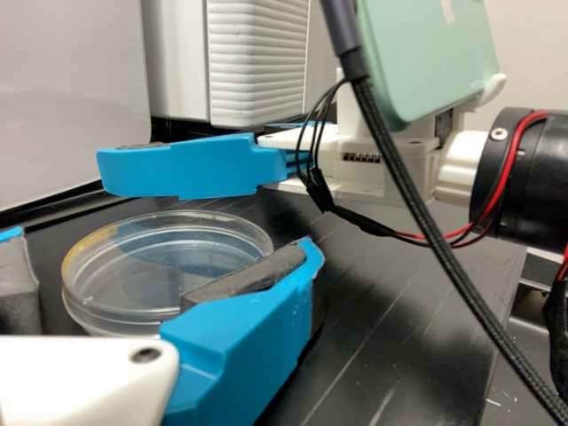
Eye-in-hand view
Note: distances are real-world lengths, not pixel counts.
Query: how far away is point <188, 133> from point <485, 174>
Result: around 0.436 m
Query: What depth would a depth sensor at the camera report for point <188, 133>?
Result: around 0.536 m
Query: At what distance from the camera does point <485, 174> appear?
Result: around 0.163 m
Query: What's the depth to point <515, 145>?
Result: around 0.157 m
